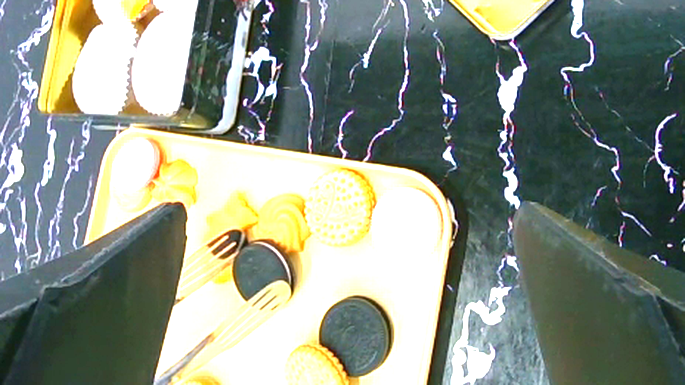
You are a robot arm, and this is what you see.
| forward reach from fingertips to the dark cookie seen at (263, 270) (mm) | 96 |
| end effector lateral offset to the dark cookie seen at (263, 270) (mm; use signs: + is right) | -57 |
